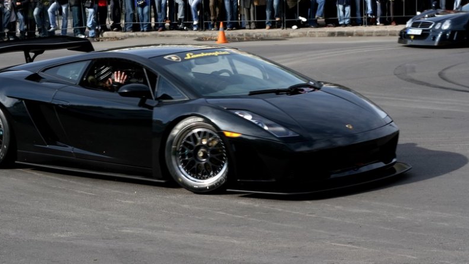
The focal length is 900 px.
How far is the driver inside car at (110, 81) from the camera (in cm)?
837.5
